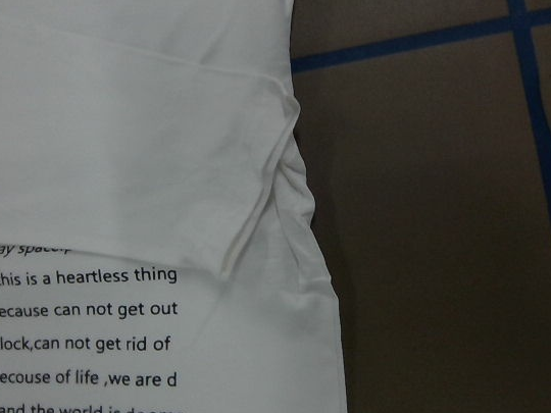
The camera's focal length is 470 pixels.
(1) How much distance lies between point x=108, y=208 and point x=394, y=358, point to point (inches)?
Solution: The distance is about 8 in.
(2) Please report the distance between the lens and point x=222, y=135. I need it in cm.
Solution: Around 31 cm.
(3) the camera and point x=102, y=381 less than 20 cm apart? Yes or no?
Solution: No.
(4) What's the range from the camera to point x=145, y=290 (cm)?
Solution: I'd estimate 30 cm.
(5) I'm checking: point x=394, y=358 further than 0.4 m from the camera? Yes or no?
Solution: No.
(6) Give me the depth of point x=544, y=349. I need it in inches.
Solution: Estimated at 10 in.
